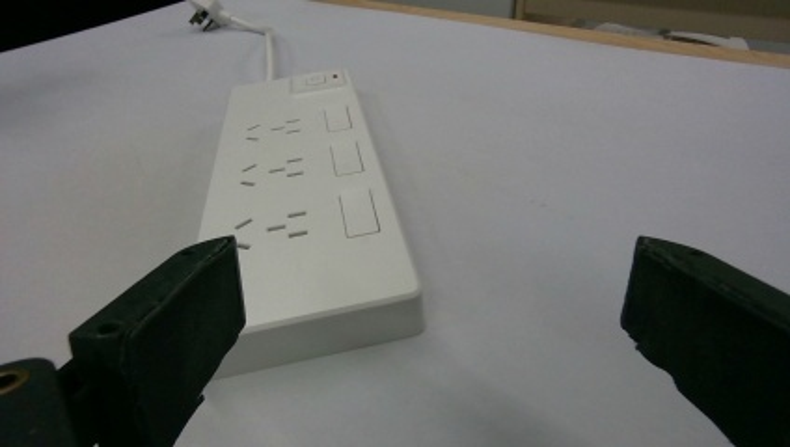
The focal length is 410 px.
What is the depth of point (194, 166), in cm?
25.5
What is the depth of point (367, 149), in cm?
20.8
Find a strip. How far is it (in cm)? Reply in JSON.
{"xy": [308, 187], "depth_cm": 18.9}
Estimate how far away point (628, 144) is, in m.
0.238
